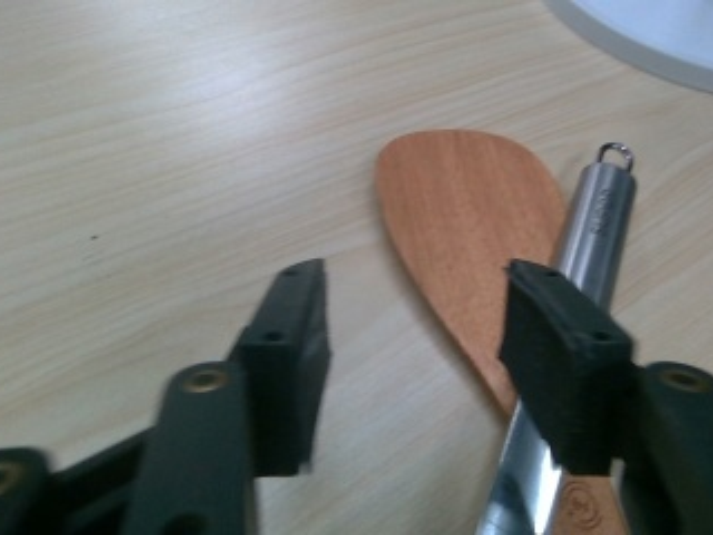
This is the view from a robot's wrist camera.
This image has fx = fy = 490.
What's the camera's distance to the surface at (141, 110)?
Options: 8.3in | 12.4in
8.3in
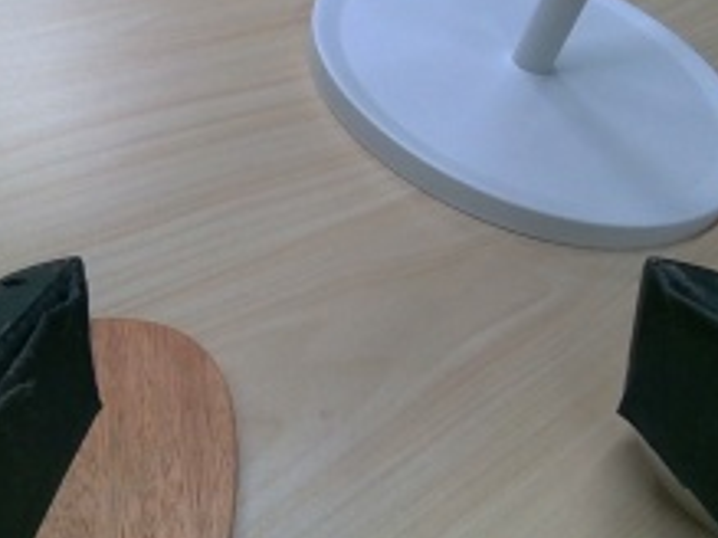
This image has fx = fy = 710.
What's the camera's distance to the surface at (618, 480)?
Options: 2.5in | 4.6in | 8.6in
8.6in
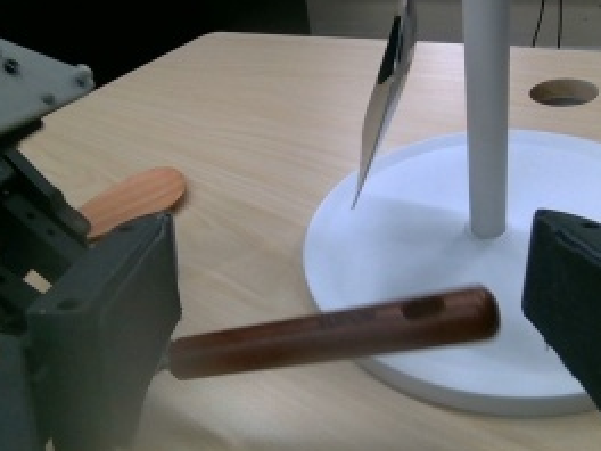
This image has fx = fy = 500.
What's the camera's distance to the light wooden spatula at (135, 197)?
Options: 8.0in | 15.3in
15.3in
